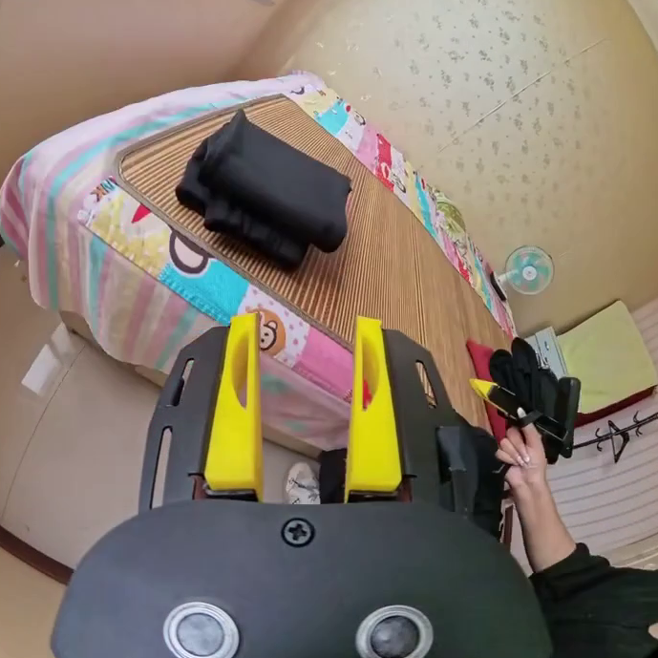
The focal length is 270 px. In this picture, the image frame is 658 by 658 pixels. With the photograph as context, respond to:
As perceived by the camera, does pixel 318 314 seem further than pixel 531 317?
No

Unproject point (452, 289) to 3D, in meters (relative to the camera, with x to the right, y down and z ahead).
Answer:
(0.571, -0.178, 1.165)

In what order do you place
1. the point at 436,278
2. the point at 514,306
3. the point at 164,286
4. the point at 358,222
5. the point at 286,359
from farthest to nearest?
the point at 514,306 > the point at 436,278 > the point at 358,222 > the point at 286,359 > the point at 164,286

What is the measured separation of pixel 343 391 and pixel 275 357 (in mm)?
161

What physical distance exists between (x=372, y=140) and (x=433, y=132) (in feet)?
1.832

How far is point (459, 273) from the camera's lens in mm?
1413

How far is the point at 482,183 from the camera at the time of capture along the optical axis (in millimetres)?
1736

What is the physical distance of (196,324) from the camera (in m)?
0.379

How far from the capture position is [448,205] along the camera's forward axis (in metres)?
1.771

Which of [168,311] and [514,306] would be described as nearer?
[168,311]

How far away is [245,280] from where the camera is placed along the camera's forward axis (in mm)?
411

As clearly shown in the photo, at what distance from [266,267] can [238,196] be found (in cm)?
13.2

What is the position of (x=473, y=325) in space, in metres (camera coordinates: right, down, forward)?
(0.694, -0.016, 1.193)

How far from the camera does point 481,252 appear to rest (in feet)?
7.114

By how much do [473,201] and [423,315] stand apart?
1677 mm

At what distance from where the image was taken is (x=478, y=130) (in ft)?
4.754

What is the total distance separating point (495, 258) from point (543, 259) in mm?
481

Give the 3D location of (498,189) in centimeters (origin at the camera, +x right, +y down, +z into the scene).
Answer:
(136.7, -108.9, 172.9)

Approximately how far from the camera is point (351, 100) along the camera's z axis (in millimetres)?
1462

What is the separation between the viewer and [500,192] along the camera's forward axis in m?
1.744

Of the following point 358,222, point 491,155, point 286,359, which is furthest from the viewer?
point 491,155

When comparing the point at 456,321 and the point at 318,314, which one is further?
the point at 456,321

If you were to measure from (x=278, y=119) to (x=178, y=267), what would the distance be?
716mm
